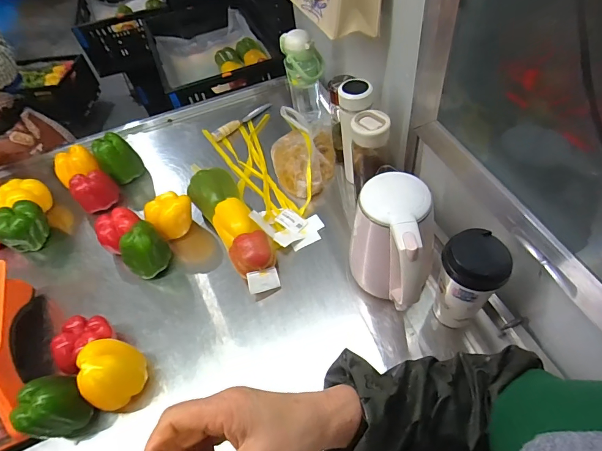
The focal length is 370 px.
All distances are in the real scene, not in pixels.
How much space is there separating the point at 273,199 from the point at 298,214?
0.079 meters

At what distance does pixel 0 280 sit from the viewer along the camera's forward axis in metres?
0.678

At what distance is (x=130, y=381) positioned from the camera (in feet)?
1.999

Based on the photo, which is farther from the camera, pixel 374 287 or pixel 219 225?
pixel 219 225

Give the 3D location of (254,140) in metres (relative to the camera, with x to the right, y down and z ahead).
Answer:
(-0.122, -0.225, 0.998)

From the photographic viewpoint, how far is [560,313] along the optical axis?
53.7 cm

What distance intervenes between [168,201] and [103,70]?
140.2 cm

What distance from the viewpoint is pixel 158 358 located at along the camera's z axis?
676 mm

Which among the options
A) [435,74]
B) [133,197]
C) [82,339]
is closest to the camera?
[435,74]

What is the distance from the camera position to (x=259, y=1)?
1.379m

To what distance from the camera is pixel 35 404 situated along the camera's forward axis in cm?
55.0

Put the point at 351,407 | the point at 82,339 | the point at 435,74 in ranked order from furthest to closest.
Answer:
the point at 82,339
the point at 435,74
the point at 351,407

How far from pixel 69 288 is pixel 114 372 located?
33.0 cm

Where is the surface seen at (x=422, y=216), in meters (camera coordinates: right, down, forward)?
(0.173, -0.013, 0.514)

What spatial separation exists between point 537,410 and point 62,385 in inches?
24.58

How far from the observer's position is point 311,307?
0.678 meters

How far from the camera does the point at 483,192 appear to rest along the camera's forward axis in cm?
56.0

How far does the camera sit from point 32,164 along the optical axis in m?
1.107

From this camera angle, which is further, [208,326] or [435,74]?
[208,326]

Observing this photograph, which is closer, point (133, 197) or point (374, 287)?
point (374, 287)

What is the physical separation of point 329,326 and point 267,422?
39.1 cm

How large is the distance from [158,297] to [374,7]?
67.1 cm

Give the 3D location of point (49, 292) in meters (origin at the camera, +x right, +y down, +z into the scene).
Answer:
(-0.527, 0.141, 0.828)
